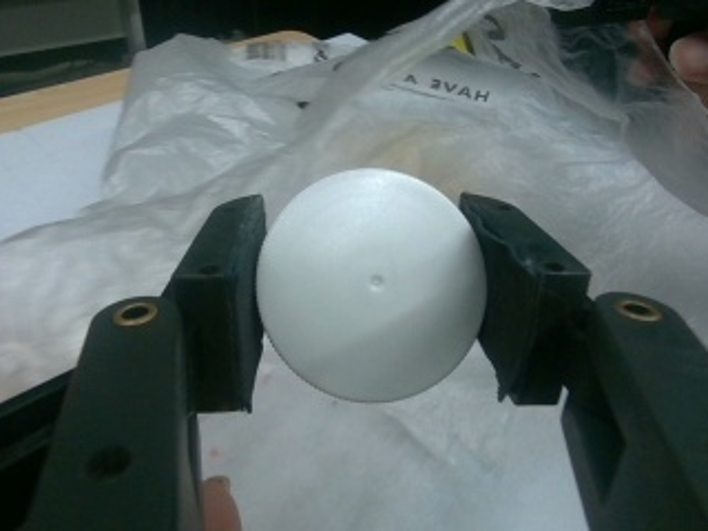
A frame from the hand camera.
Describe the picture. A dark two-jawed gripper holds a round white object in front of a crumpled, translucent plastic bag.
Can you tell me whether the white cap at pixel (370, 299) or the spot at pixel (582, 246) is closer to the camera? Checking the white cap at pixel (370, 299) against the spot at pixel (582, 246), the one with less depth is the white cap at pixel (370, 299).
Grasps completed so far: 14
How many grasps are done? 14 grasps have been completed so far.
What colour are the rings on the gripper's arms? Gold or brass
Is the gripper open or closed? Closed on an object
Please compute the straight-line distance between the spot at pixel (523, 279) and the white cap at pixel (370, 299). distance from the spot at pixel (523, 279) to the white cap at pixel (370, 299) is roughly 1.0 in
